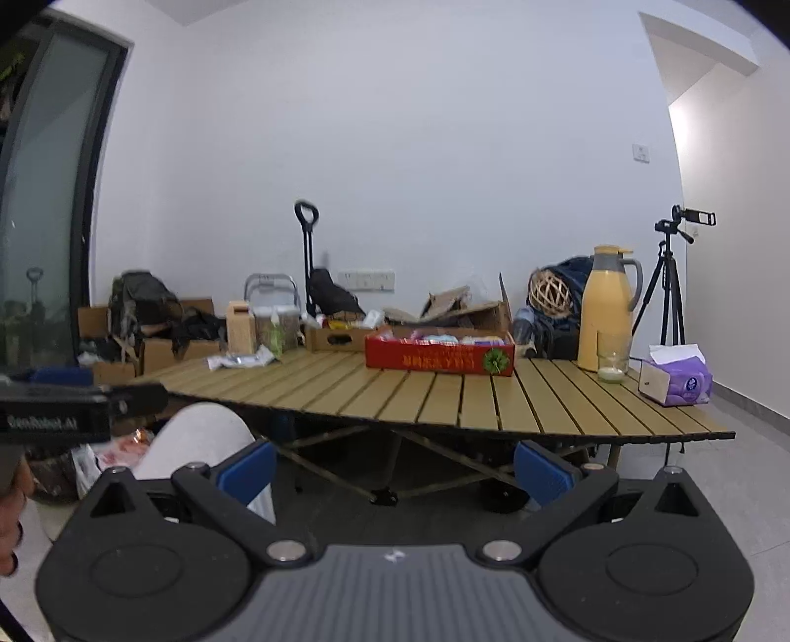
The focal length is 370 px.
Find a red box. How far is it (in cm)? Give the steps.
Pixel: (396, 355)
Endpoints: (365, 345), (514, 354)
Size in pixels = √((514 - 365)² + (354 - 345)²) = 149 px
Real size ≈ 32.1 cm
Depth = focal length · real size / size in pixels = 370 · 32.1 / 149 = 79.7 cm
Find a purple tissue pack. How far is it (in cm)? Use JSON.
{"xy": [684, 382], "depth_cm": 51.1}
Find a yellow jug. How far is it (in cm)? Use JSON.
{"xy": [607, 301], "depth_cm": 75.1}
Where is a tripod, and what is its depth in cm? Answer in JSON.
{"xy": [665, 268], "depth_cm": 107.9}
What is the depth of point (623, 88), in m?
1.154
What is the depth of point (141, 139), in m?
1.508
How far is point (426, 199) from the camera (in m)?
1.471
